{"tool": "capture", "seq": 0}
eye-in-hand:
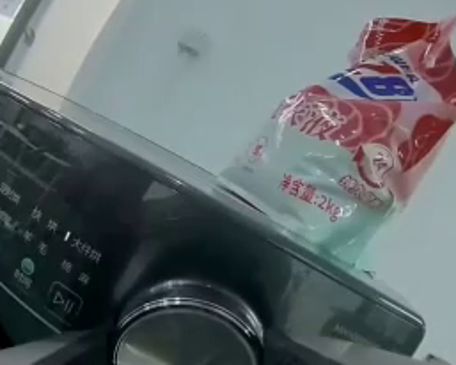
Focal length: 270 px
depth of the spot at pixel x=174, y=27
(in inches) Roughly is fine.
37
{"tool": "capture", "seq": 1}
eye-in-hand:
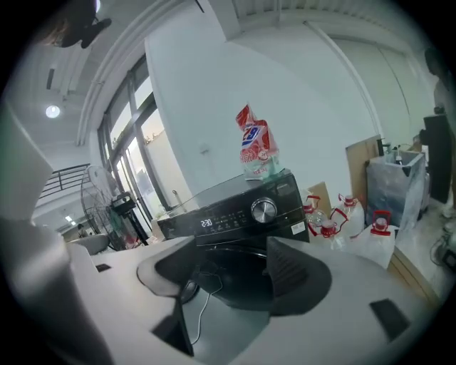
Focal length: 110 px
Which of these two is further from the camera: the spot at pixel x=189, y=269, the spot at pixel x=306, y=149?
spot at pixel x=306, y=149
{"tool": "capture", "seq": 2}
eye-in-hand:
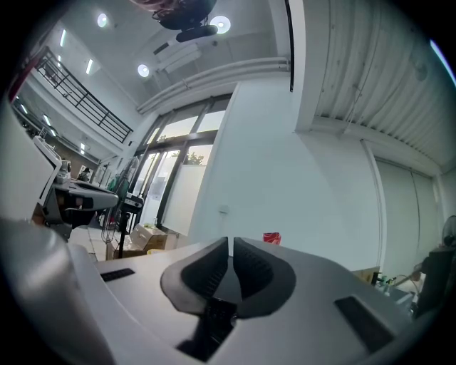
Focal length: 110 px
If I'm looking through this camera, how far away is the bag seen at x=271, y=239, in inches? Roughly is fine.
17
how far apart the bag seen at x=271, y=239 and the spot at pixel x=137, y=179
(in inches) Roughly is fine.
143
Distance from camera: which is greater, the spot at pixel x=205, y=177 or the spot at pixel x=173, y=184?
spot at pixel x=173, y=184
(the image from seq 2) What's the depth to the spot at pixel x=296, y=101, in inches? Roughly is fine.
46
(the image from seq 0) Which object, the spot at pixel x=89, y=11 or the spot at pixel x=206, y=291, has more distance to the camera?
spot at pixel x=89, y=11
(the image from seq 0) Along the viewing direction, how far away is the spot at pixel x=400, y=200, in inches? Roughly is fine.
7
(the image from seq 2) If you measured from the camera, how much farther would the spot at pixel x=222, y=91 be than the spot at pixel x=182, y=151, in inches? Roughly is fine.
20
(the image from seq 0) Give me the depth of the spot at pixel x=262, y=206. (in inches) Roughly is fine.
8
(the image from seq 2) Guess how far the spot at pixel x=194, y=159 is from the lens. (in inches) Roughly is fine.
86
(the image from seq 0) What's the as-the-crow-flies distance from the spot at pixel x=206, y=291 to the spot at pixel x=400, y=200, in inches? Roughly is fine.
6
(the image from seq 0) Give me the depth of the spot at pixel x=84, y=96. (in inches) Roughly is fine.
38
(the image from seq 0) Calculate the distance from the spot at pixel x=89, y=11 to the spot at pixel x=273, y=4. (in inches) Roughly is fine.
45
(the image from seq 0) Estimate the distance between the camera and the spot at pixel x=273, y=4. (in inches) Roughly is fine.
36
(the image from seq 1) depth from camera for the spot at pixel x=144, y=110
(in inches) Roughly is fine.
60
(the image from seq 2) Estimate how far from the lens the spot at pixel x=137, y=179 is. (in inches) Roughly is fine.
102
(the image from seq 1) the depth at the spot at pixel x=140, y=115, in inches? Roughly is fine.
62
